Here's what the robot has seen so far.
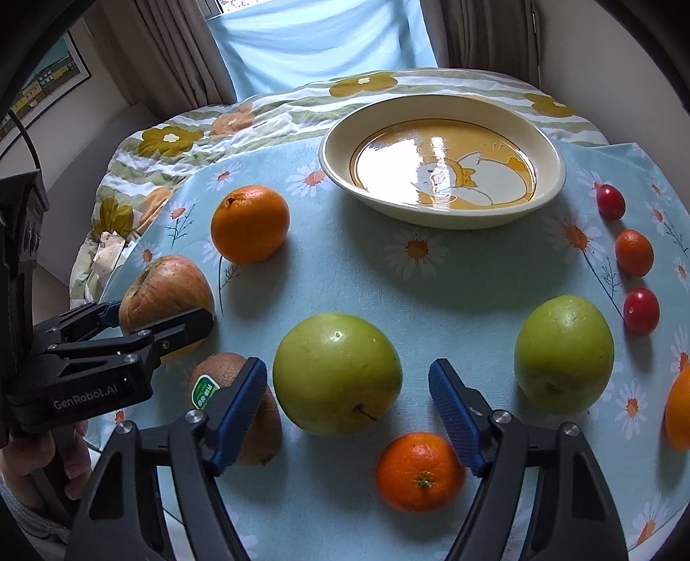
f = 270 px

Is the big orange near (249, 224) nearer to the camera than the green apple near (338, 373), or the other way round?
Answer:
the green apple
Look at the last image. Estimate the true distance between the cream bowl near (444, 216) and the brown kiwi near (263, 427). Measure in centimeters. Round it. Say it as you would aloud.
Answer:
fourteen centimetres
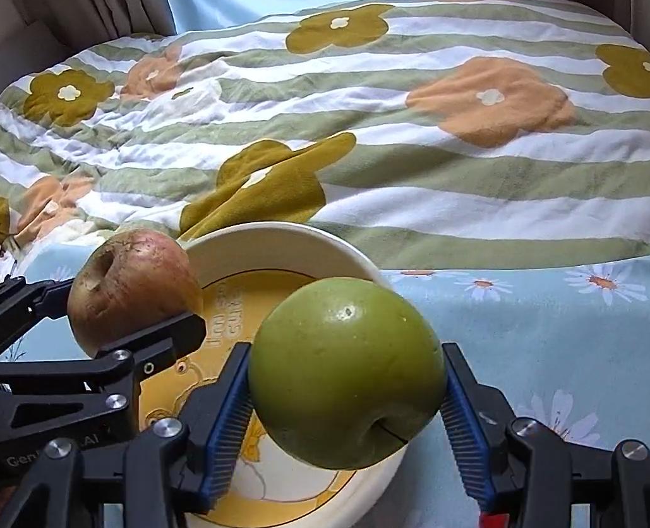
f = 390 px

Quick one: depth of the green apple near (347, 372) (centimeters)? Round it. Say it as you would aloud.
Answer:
eight centimetres
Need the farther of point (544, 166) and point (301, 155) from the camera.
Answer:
point (301, 155)
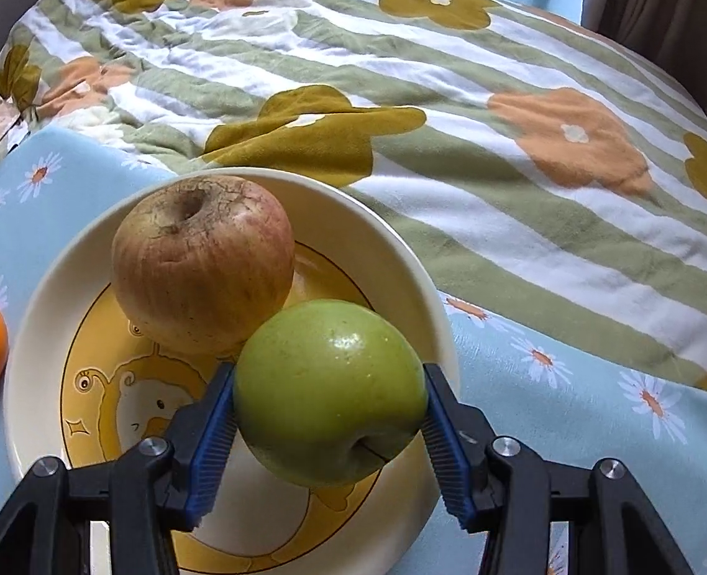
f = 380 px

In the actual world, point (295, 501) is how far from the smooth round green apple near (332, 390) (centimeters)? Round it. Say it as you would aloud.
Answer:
eight centimetres
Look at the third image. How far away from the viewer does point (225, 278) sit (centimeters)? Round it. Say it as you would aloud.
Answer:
eleven centimetres
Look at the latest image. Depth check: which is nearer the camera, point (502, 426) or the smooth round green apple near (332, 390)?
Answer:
the smooth round green apple near (332, 390)
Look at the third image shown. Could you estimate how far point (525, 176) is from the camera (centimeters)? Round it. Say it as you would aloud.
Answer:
forty-four centimetres
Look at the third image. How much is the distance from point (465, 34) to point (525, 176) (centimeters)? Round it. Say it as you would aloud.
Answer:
forty centimetres
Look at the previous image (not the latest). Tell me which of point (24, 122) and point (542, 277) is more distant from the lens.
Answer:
point (24, 122)
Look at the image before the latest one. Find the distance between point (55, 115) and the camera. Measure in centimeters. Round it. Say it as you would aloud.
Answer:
eighty-eight centimetres
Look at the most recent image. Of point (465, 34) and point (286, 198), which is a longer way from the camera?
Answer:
point (465, 34)
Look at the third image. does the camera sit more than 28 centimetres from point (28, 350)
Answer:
no
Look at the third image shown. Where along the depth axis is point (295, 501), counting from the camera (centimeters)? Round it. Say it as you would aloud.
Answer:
thirteen centimetres
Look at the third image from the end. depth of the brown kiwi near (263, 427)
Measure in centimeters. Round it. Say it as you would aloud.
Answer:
eleven centimetres
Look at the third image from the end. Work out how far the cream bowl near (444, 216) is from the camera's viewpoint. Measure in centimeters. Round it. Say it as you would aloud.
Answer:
thirteen centimetres
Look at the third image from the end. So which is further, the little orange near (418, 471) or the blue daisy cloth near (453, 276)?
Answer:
the blue daisy cloth
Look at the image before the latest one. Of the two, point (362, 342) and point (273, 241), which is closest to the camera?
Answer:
point (362, 342)
